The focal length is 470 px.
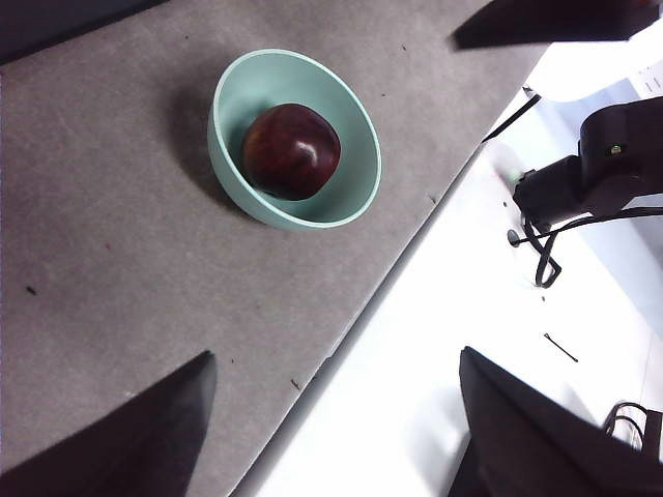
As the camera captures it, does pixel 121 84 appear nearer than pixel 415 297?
Yes

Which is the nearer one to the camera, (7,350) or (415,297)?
(7,350)

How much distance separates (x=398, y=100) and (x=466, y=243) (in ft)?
0.494

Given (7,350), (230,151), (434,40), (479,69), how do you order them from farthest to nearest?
(479,69) > (434,40) > (230,151) > (7,350)

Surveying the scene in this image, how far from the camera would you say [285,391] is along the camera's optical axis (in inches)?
11.88

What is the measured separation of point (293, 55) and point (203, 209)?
0.117 m

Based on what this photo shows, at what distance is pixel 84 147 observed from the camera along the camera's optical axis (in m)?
0.271

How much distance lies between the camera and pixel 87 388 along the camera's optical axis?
0.241 m

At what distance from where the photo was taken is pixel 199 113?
32.2 cm

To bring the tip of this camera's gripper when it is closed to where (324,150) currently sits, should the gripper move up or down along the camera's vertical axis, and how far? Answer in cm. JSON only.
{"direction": "up", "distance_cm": 9.2}

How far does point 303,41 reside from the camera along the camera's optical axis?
1.305 ft

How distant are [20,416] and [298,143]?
20.3 centimetres

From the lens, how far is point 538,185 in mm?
488

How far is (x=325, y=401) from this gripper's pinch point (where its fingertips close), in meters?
0.206

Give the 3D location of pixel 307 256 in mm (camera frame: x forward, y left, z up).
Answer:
(340, 23, -5)

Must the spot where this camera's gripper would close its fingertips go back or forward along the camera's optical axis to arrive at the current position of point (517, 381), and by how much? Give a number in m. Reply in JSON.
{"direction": "back", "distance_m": 0.022}

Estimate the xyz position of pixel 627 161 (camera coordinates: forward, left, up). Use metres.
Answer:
(0.394, -0.240, 0.074)

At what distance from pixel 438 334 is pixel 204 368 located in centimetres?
30.7

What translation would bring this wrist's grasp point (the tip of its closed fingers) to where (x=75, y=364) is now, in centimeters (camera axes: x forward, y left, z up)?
(11.8, 13.5, -2.9)

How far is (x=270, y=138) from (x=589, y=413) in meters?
0.430

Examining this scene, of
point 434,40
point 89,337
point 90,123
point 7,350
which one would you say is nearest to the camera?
point 7,350

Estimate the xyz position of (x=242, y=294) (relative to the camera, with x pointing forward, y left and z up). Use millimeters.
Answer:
(303, 62, -29)

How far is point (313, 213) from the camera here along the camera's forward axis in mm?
332

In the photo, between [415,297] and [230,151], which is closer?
[230,151]

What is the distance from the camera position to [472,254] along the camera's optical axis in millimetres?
448

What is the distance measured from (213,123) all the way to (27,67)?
0.111 m

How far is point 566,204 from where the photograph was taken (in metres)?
0.463
